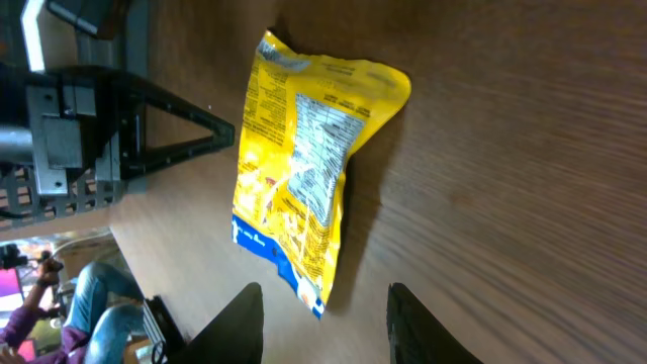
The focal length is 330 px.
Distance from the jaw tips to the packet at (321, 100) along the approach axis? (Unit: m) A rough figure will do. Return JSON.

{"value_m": 0.12}

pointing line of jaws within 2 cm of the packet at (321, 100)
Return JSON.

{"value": false}

